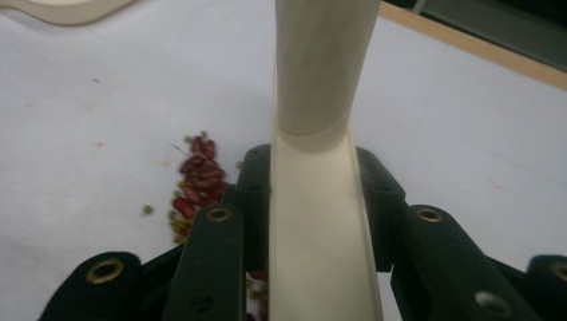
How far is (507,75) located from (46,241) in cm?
41.7

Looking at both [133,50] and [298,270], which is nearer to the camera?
[298,270]

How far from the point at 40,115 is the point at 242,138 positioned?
13.2 cm

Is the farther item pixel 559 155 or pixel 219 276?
pixel 559 155

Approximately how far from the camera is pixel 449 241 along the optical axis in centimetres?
6.2

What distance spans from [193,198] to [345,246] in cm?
11.1

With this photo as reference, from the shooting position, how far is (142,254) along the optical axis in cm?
14.6

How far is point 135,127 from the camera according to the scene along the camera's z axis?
19.4 centimetres

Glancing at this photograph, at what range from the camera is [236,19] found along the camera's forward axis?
0.294 metres

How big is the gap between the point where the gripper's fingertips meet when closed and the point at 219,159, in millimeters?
91

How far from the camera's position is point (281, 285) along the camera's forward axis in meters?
0.071

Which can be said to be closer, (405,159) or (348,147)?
(348,147)

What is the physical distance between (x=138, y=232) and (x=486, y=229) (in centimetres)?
21.2

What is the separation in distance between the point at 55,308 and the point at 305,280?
5.0 cm

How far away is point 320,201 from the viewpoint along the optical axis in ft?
0.279

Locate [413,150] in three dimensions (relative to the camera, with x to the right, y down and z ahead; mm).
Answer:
(100, -7, 221)

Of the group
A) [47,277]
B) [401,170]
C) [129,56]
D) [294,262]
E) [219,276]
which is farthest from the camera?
[129,56]

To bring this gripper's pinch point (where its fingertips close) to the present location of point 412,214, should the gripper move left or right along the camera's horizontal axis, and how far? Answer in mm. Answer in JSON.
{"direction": "right", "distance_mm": 23}

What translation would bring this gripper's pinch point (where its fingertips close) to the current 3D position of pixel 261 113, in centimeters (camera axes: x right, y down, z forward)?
(-2.5, -4.2, 10.7)

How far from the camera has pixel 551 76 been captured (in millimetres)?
358

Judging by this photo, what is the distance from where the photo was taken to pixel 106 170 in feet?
0.562

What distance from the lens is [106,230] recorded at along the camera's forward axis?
151mm

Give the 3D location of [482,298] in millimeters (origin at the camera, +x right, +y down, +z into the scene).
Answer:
(33, 23, 48)

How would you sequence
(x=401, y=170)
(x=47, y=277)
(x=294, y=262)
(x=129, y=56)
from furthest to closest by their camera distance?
(x=129, y=56)
(x=401, y=170)
(x=47, y=277)
(x=294, y=262)

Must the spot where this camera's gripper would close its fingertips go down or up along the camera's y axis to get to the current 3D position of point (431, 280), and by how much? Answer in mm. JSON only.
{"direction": "down", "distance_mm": 17}

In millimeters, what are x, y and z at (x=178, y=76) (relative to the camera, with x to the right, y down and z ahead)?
(-83, -66, 230)
